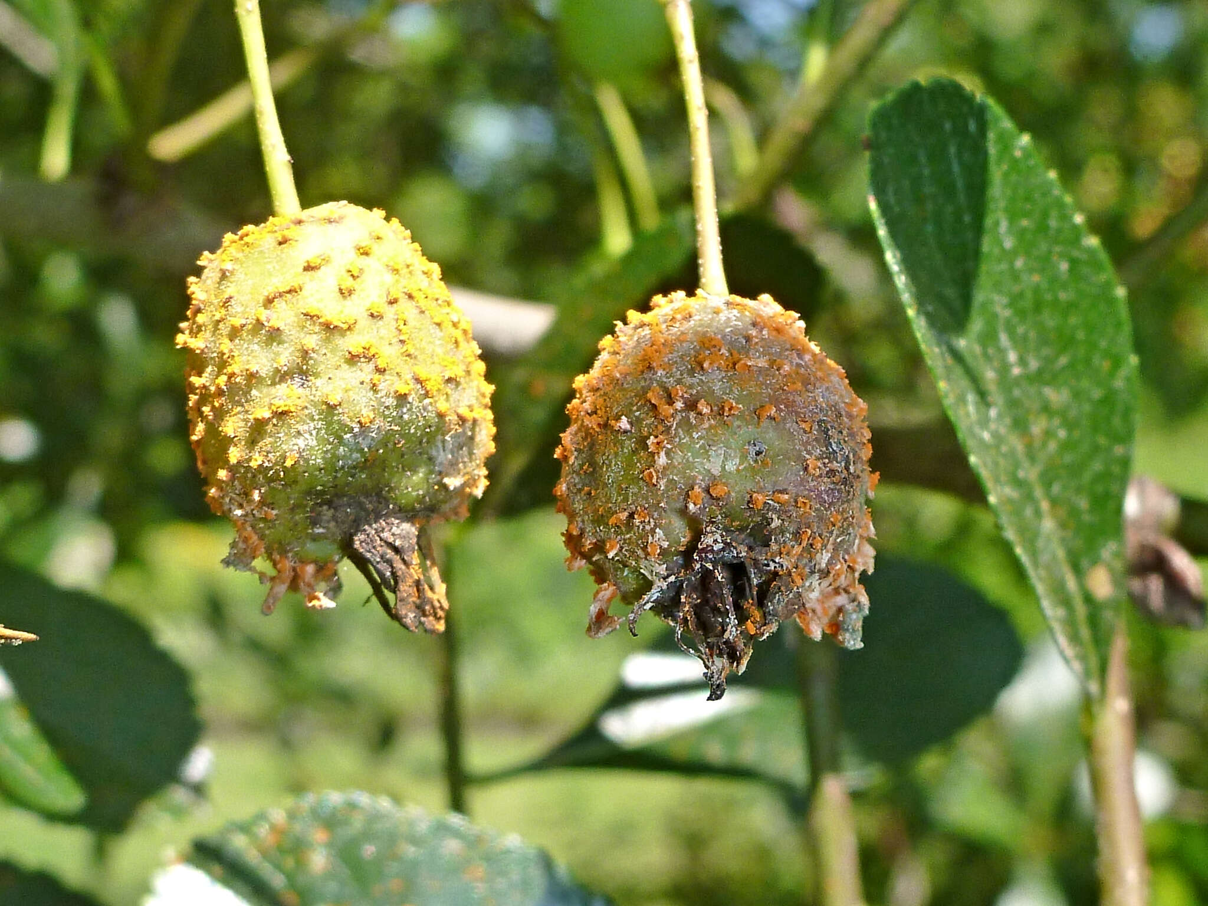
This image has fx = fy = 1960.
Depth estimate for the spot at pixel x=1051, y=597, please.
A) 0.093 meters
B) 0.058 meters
A)

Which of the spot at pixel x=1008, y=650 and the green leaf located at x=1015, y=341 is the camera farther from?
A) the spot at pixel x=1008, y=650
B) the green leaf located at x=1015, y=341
A)

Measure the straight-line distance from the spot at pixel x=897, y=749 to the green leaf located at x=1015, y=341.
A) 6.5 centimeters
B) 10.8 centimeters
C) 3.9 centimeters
C)

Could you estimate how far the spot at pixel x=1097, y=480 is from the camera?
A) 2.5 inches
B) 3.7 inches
B)

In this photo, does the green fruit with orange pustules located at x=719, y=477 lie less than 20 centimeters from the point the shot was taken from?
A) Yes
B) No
A)

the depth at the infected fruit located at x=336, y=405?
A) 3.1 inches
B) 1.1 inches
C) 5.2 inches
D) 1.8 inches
A)

